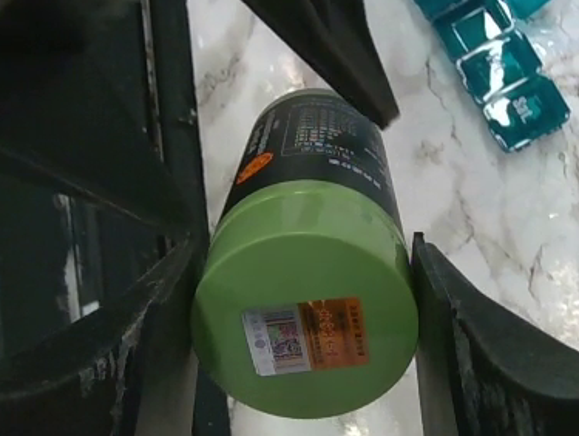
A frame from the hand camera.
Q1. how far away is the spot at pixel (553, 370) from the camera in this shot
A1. Estimated at 7.3 centimetres.

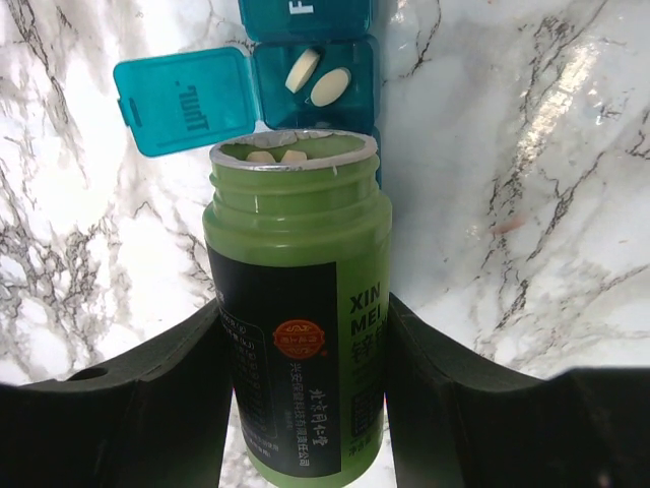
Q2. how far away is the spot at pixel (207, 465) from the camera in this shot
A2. Estimated at 10.3 centimetres.

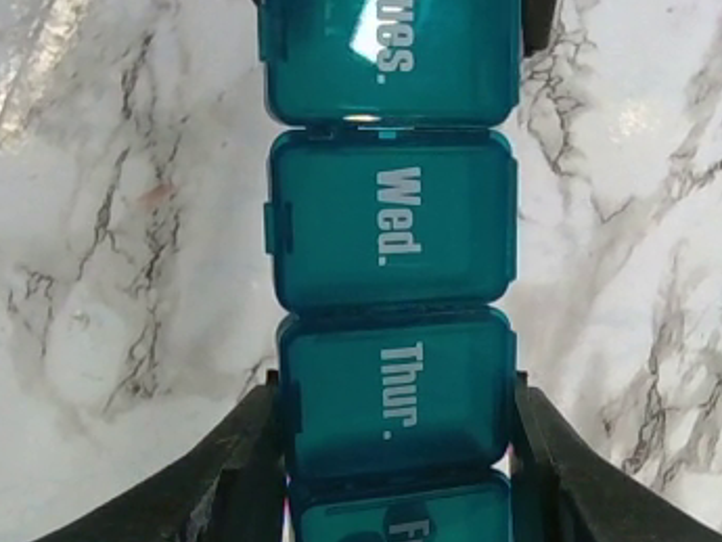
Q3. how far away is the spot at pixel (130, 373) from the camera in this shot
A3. Estimated at 29.1 centimetres.

